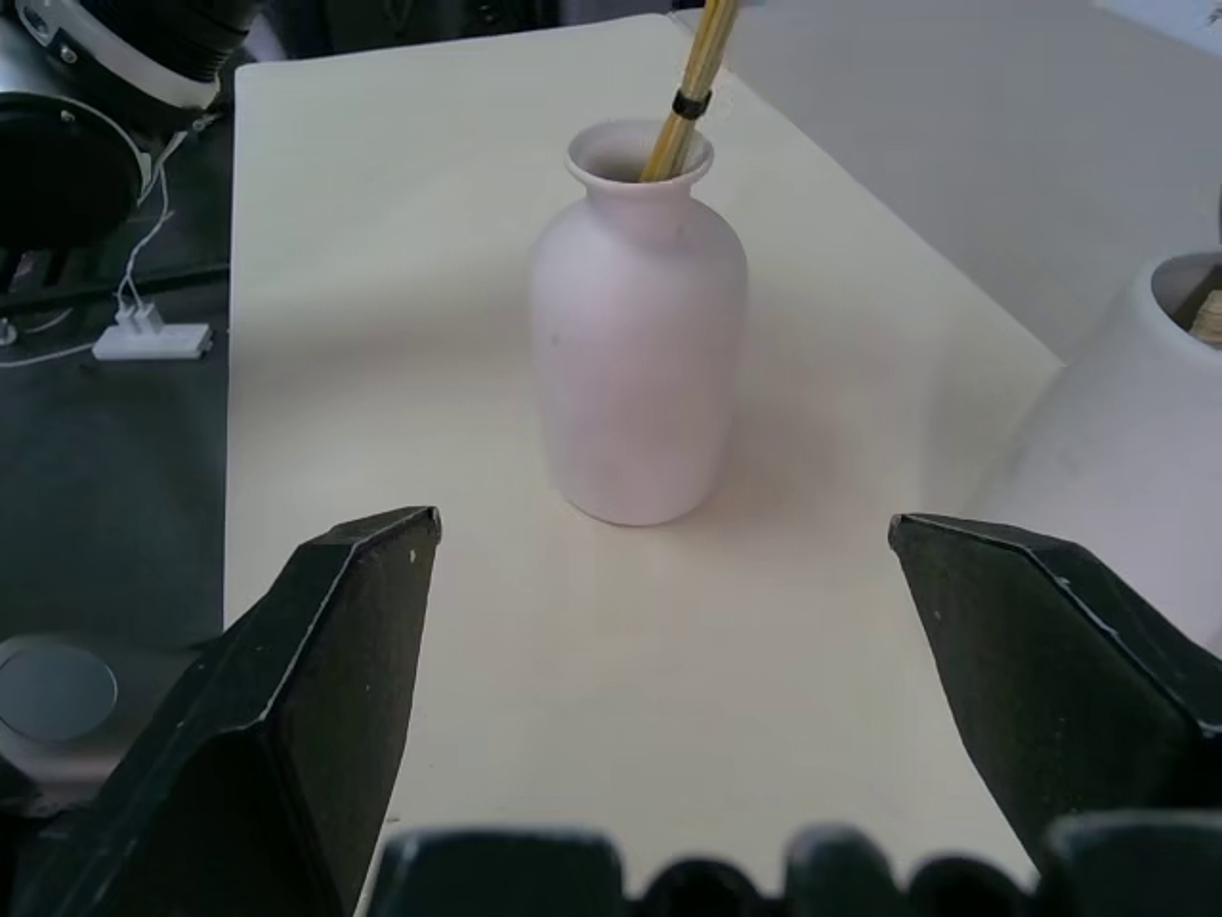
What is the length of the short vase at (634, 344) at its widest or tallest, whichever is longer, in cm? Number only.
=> 14.6
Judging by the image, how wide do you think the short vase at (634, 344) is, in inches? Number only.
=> 2.8
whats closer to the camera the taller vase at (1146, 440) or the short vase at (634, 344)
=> taller vase
